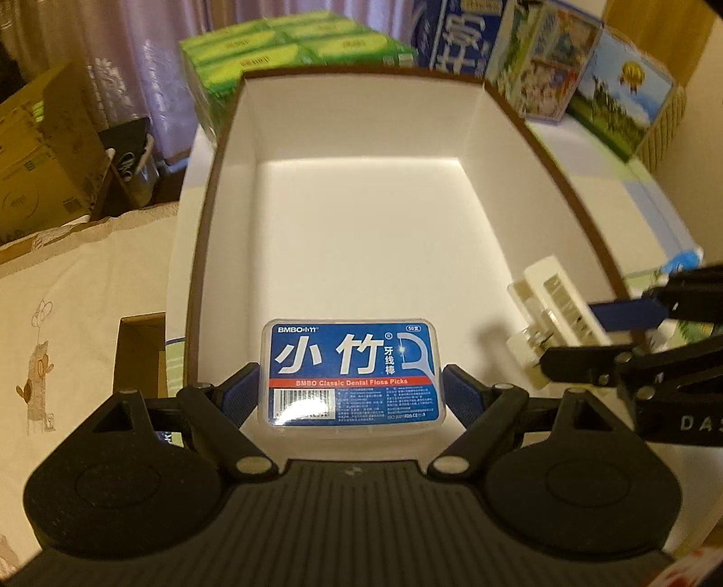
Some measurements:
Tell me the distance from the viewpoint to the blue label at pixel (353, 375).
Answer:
14.0 centimeters.
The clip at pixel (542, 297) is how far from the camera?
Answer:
16.1 centimeters.
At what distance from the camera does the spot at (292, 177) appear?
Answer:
34.0 centimeters.
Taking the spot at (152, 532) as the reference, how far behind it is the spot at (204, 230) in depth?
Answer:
12.9 centimeters.
